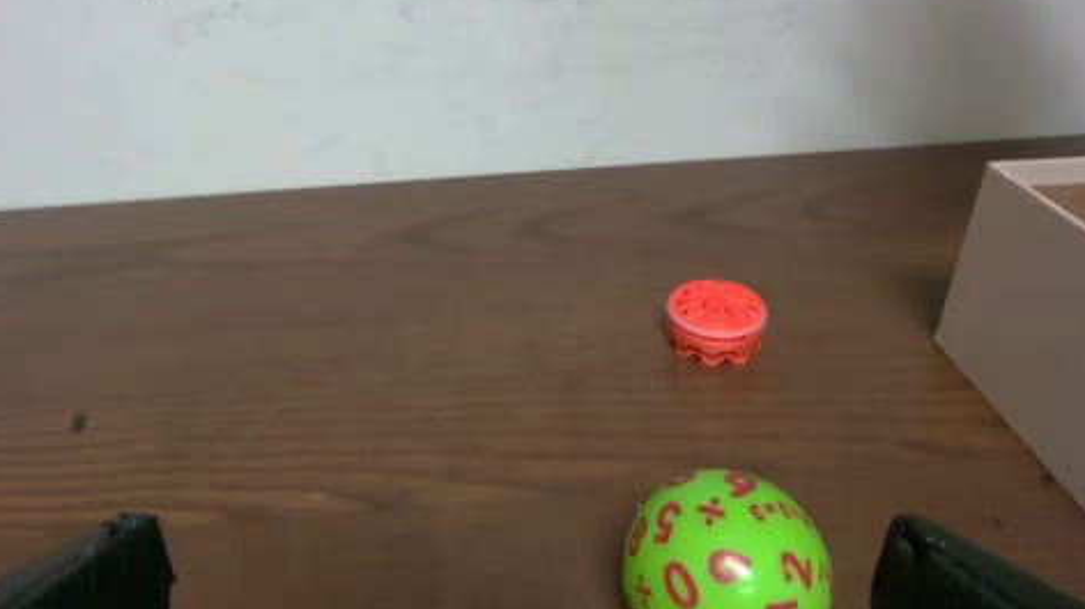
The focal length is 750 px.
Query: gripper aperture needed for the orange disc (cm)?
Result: 4.8 centimetres
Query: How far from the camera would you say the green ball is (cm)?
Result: 21.7 centimetres
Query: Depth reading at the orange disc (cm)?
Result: 39.1 centimetres
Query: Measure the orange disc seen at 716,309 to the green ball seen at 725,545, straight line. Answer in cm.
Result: 19.1 centimetres
